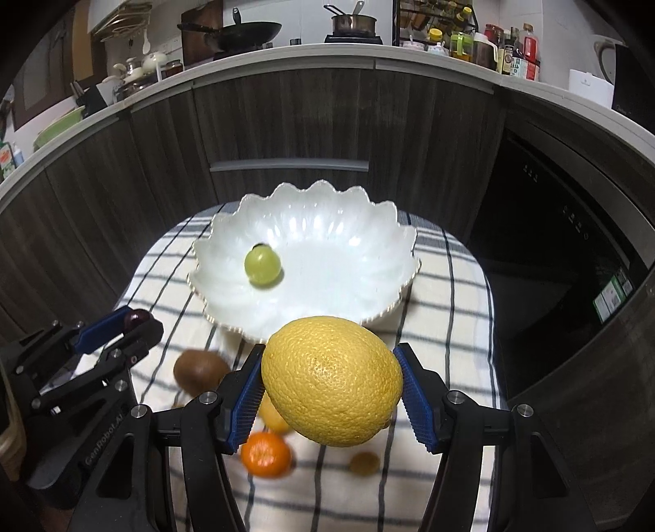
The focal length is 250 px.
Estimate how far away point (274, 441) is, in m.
0.18
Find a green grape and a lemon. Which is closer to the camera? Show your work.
Green grape: pixel (263, 267), depth ~ 30.9 cm
Lemon: pixel (332, 381), depth ~ 8.0 cm
Comparison: 8.0 < 30.9
Closer to the camera: lemon
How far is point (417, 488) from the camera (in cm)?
16.9
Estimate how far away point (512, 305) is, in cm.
65.8
